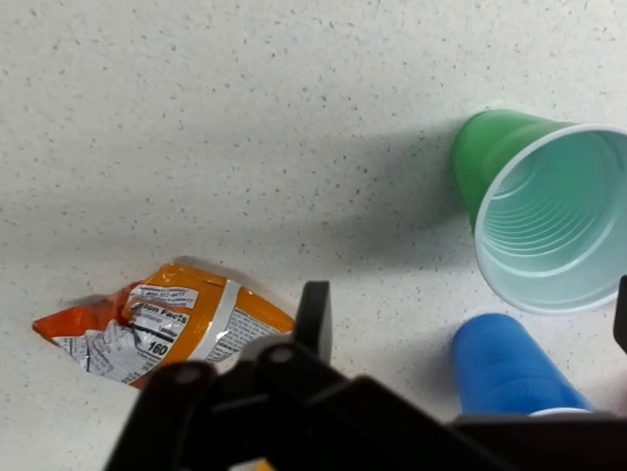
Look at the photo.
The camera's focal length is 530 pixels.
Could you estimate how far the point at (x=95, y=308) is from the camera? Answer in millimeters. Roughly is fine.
338 millimeters

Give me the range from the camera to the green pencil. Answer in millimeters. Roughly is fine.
This photo doesn't show any green pencil.

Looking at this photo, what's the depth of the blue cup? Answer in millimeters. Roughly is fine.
310 millimeters

